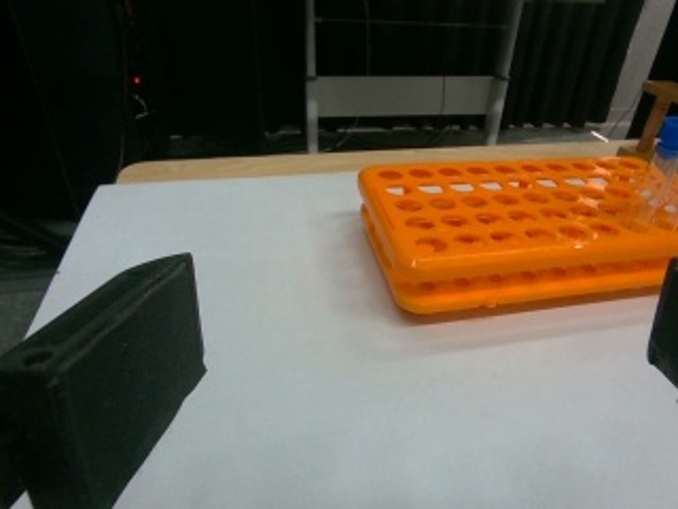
Query: What's the distance to pixel (541, 334) from the camera position? Use metres.
Result: The estimated depth of pixel (541, 334) from the camera is 0.26 m.
Query: How far is pixel (488, 32) from me, looking through this camera? Use metres.
Result: Relative to the camera, pixel (488, 32) sits at a depth of 2.06 m.
Query: From the viewpoint of this shot, is pixel (581, 75) under 5 m away? (yes/no)
Result: Yes
Query: Does pixel (511, 261) fall at a range of less than 0.11 m from the camera? (yes/no)
Result: No
Query: ok so pixel (541, 68) and pixel (284, 208), which one is further away from the camera in this shot
Result: For pixel (541, 68) versus pixel (284, 208), the deeper object is pixel (541, 68).
Query: camera to pixel (227, 77) distance pls
Use metres.
Result: The camera is separated from pixel (227, 77) by 1.67 m.
